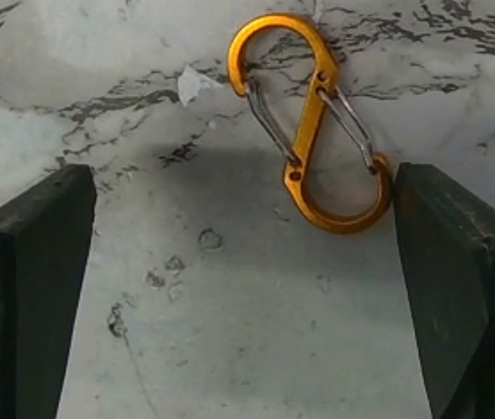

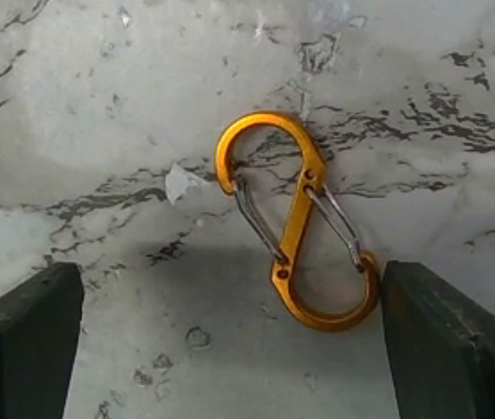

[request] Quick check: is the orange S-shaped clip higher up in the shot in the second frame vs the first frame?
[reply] No.
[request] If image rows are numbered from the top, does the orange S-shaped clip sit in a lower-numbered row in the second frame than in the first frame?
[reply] No.
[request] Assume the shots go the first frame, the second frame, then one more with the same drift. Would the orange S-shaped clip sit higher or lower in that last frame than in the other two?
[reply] Lower.
